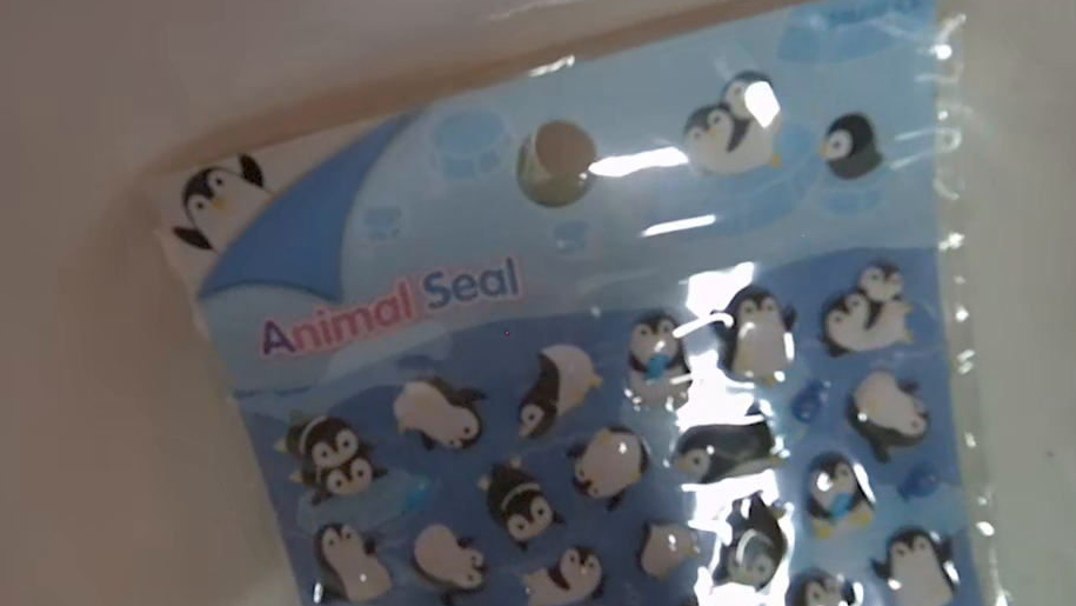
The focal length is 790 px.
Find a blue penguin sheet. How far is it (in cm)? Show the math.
Pixel: (719, 438)
Opposite edges: (298, 577), (959, 477)
Size in the image = √((959 − 298)² + (577 − 477)²) = 669 px
Physical size ≈ 10.1 cm
Distance from the camera = focal length × physical size ÷ size in the image = 790 × 10.1 ÷ 669 = 11.9 cm
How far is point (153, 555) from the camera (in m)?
0.121
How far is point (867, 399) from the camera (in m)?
0.117
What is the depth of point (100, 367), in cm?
11.9
